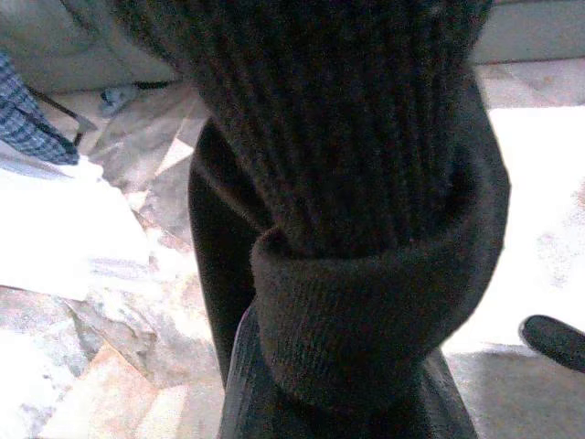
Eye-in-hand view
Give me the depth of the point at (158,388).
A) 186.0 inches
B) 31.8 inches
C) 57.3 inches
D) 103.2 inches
B
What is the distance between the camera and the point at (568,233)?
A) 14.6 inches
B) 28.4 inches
B
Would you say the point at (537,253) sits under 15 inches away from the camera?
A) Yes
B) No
B
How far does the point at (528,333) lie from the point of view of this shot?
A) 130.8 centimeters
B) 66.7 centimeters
B
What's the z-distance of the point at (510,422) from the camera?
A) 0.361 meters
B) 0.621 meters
B
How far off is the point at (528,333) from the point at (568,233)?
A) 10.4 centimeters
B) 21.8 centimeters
B
